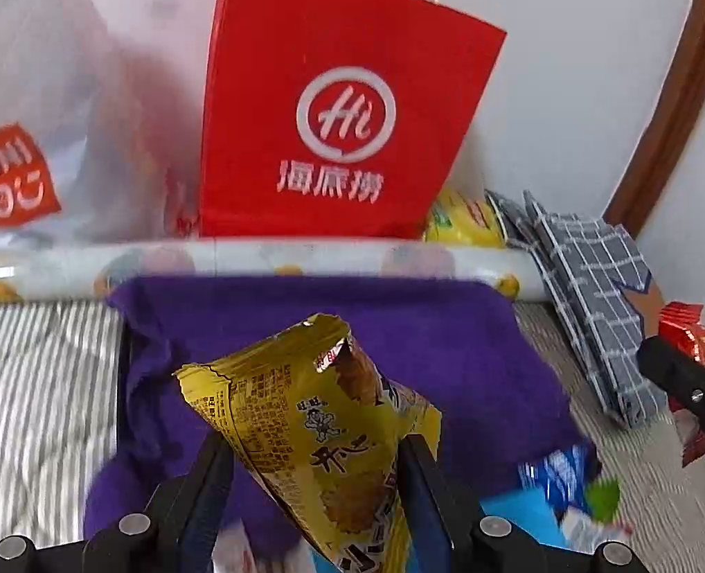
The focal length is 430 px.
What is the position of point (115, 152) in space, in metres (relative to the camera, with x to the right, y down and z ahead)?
(-0.175, -0.107, 0.277)

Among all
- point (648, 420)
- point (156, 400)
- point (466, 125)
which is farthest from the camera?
point (648, 420)

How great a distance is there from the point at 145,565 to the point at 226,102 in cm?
31.9

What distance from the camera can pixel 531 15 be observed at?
0.42 meters

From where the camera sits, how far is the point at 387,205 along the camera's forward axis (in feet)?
1.33

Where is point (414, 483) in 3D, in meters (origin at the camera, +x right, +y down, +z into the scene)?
(0.015, 0.044, 0.088)

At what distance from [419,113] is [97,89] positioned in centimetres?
25.7

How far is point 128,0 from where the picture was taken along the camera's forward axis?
30.3cm

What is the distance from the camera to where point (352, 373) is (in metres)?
0.09

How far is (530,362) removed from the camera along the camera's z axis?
1.158 ft

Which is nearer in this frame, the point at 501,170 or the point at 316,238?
the point at 316,238

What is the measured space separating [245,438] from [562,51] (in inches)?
23.97

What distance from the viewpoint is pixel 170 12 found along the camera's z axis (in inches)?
12.91

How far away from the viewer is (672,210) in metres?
0.58

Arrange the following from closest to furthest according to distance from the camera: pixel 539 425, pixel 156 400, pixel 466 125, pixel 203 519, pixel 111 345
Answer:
pixel 203 519 < pixel 156 400 < pixel 111 345 < pixel 539 425 < pixel 466 125

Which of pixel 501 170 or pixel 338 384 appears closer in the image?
pixel 338 384

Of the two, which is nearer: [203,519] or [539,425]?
[203,519]

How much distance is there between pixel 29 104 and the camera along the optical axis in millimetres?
203

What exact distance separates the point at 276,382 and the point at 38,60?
0.26 m

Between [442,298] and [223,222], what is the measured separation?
21.6 centimetres

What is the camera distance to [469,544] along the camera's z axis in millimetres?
64

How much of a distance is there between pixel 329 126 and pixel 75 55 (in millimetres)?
208

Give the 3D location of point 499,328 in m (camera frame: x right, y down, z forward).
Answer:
(0.140, 0.037, 0.387)
